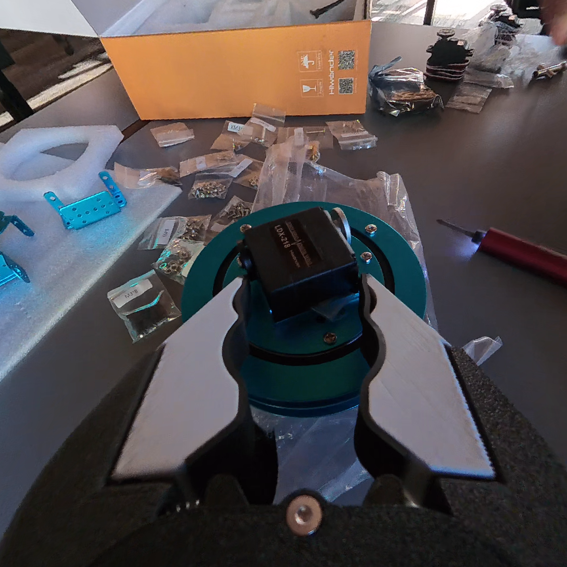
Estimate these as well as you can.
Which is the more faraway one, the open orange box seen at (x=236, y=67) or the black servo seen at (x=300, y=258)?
The open orange box is the more distant one.
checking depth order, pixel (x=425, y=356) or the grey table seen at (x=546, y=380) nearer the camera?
I'd say pixel (x=425, y=356).
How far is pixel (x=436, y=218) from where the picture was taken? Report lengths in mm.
I'd estimate 277 mm.
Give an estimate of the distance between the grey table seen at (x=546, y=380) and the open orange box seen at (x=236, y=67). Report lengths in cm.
They're about 41.0 cm apart.
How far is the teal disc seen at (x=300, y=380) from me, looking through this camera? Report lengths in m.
Around 0.125 m.
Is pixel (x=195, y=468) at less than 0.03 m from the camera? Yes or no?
No.
